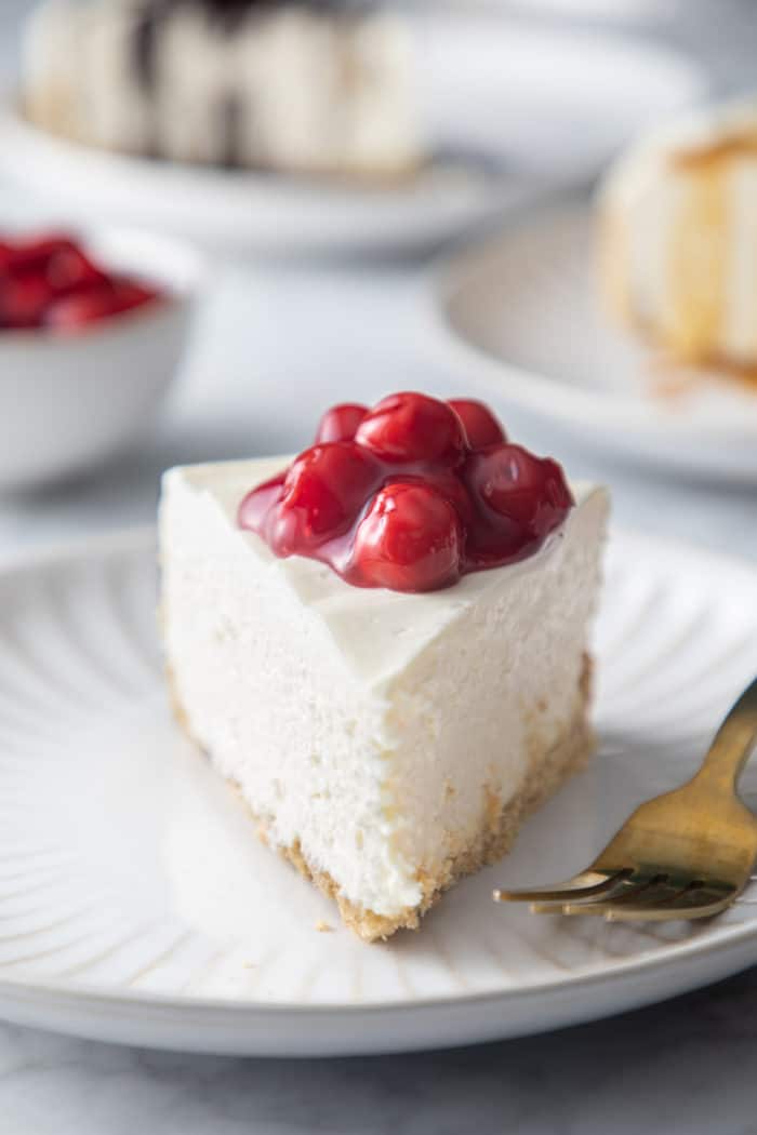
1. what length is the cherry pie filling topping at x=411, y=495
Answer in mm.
57 mm
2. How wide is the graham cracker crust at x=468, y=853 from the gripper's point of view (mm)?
63 mm
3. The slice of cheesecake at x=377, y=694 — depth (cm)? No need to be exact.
39 cm
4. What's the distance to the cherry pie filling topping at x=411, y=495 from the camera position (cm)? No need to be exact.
41 cm
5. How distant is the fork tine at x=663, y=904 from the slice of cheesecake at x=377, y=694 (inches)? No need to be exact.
2 in
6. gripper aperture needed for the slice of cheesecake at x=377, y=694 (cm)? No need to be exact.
8 cm
